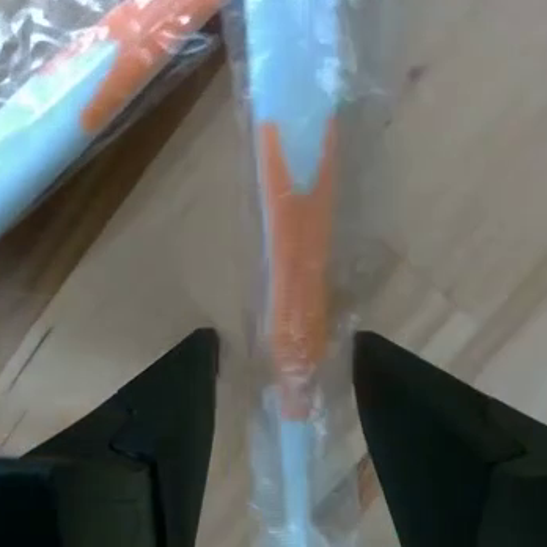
the orange-and-blue toothbrush at [296, 217] offset from fingertips - 0.1 cm right, 3.3 cm up, 0.8 cm back
